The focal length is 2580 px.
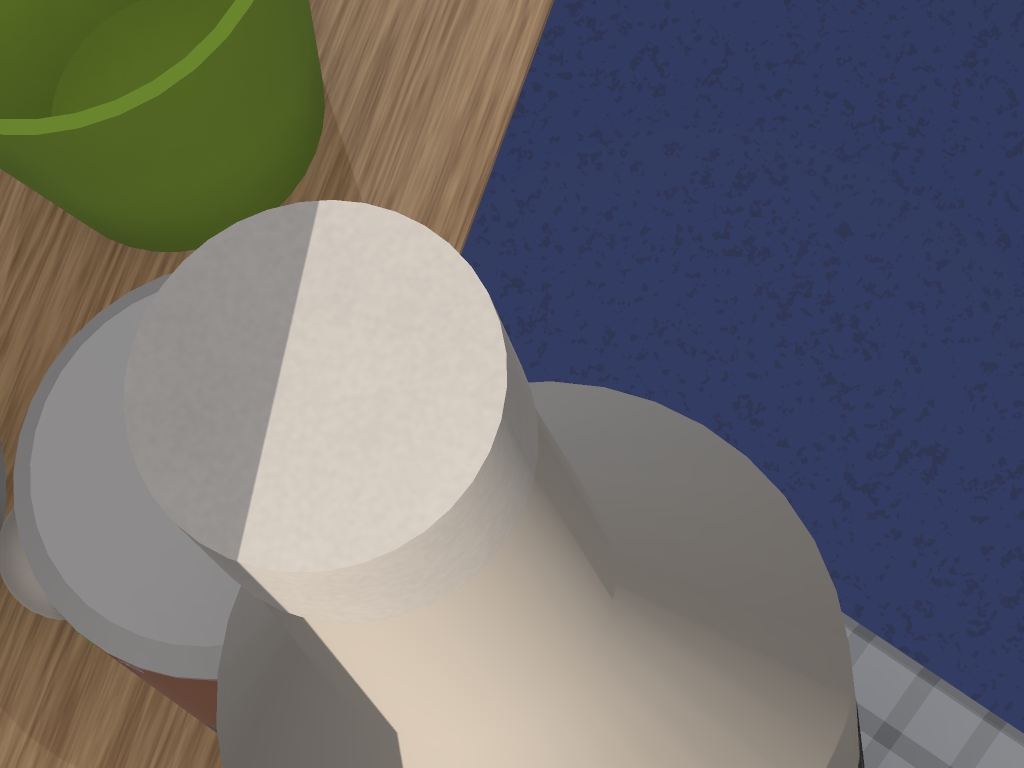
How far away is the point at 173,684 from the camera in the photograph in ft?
1.279

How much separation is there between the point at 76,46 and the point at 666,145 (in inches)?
29.14

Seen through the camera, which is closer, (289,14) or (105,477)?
(105,477)

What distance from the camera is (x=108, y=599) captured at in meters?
0.382

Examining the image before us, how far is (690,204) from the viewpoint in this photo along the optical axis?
125.5 centimetres

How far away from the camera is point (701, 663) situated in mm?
269

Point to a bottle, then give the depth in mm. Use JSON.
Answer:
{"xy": [464, 528], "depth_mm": 198}

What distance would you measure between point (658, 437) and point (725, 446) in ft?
0.058

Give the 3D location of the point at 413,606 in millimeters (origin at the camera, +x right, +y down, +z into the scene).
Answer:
(-8, 18, 207)

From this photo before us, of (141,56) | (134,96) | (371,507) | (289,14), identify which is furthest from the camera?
(141,56)

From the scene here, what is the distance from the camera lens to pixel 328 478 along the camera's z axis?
19.4 centimetres

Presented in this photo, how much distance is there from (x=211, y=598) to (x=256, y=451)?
0.616 feet

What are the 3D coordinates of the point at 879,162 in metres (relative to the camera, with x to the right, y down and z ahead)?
(0.178, -0.107, 1.247)

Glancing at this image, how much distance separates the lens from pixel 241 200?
51.5cm

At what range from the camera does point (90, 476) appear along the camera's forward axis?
0.389 m

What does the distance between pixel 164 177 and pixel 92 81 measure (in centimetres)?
7.1

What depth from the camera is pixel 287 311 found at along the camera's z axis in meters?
0.199
